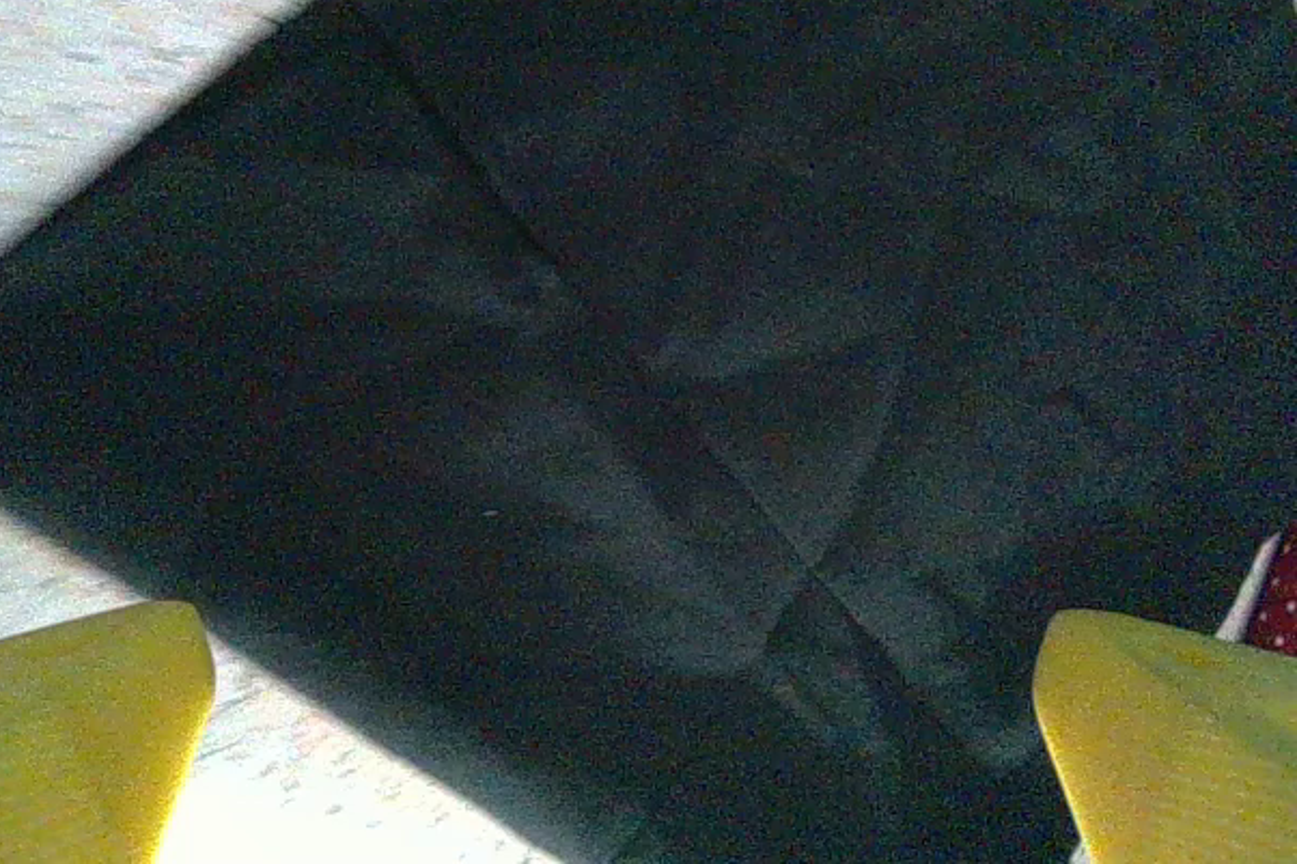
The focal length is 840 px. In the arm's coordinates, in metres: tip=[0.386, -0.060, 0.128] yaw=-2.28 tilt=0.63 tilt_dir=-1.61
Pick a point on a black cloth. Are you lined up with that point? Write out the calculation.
Black cloth: pixel (737, 261)
Going straight down, the gripper lands at: (373, 452)
Offset right in the image ≈ 0.098 m
Offset up in the image ≈ 0.044 m
Image right, in the arm's axes = (cos(yaw), sin(yaw)) = (cos(-2.28), sin(-2.28)) = (-0.651, -0.759)
Image up, in the arm's axes = (-sin(yaw), cos(yaw)) = (0.759, -0.651)
Move = offset right · image right + offset up · image up = 0.098 · (-0.651, -0.759) + 0.044 · (0.759, -0.651) = (-0.030, -0.103) m
Target = tip + move = (0.386, -0.060) + (-0.030, -0.103) = (0.356, -0.163) m
Distance to move = √((-0.030)² + (-0.103)²) = 0.107 m
Lined up (within 0.02 m)? 0.107 ≥ 0.02, so no
